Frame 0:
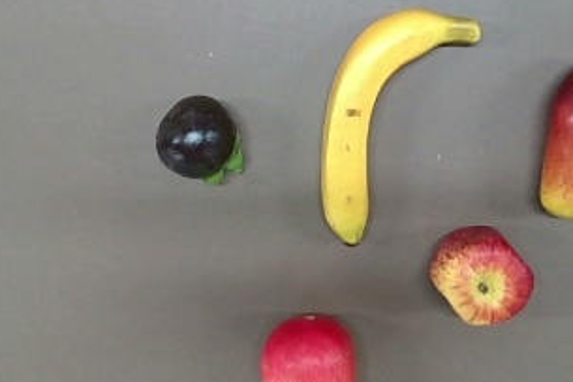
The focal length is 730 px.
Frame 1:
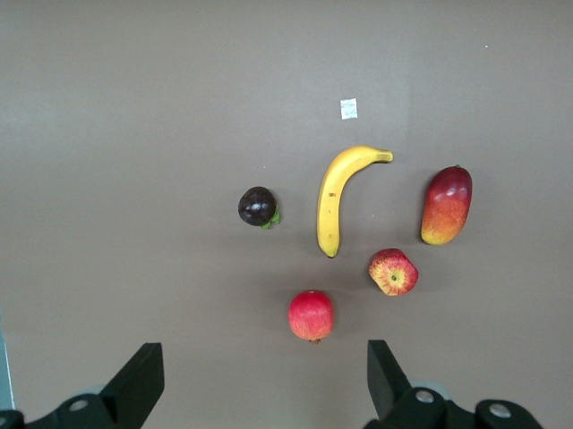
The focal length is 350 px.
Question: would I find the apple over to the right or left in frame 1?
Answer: right

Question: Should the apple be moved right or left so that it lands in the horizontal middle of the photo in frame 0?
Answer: left

